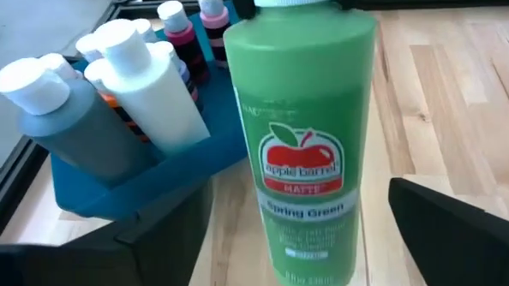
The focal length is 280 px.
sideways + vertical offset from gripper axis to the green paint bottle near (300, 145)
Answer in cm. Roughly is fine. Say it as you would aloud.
zero centimetres left, two centimetres up
